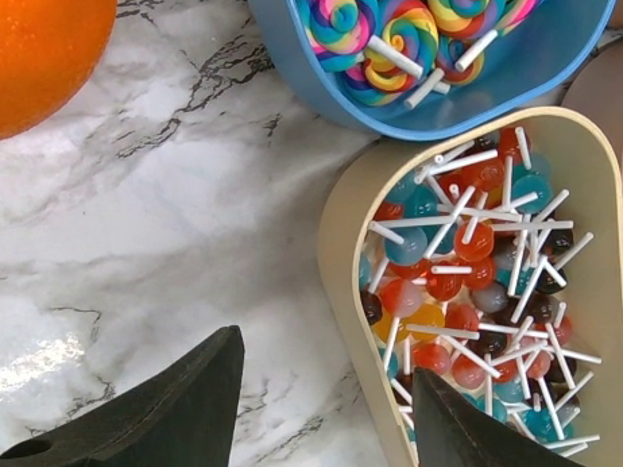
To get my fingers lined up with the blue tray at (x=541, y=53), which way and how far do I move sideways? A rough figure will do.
right: 0.07 m
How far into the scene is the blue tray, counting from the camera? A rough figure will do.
0.16 m
